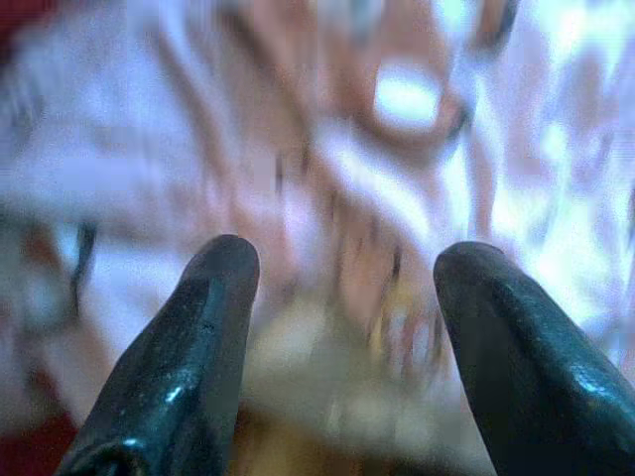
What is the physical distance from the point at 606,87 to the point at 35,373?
46.0cm

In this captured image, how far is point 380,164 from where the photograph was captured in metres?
0.260

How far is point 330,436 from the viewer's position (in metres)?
0.325

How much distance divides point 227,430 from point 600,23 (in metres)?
0.376

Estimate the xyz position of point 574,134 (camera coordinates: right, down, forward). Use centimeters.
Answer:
(19.0, -7.7, 29.2)

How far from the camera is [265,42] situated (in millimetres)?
263

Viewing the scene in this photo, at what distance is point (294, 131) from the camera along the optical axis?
0.893 ft

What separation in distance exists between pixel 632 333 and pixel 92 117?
0.382m

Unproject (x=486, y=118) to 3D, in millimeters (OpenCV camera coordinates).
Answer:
(118, -84, 279)

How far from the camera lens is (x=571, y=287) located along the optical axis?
0.268 meters

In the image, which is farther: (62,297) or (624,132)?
(624,132)

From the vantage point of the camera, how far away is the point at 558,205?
0.284 meters

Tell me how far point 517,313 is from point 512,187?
24.2 cm

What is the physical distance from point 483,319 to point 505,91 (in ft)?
0.868

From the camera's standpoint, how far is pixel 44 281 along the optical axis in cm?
26.1

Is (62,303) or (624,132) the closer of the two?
(62,303)

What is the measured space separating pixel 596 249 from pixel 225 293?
292 millimetres

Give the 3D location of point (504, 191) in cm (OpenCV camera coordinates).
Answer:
(13.1, -3.3, 28.0)

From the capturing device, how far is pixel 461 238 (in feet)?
0.859

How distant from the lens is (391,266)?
0.260 metres
